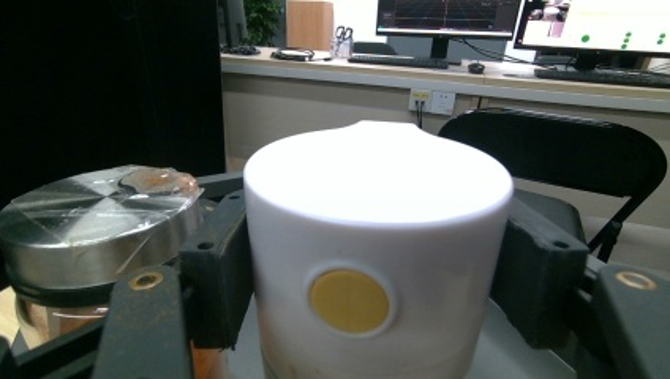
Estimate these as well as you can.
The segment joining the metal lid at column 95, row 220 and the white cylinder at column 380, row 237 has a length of 114 mm.
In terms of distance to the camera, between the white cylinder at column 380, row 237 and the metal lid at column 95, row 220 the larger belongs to the metal lid.
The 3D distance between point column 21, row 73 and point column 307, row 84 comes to 989 mm.
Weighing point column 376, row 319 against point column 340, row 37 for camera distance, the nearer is point column 376, row 319.
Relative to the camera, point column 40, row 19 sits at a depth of 1117 mm.
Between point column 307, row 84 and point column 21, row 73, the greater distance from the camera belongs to point column 307, row 84.
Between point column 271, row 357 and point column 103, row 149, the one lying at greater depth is point column 103, row 149.
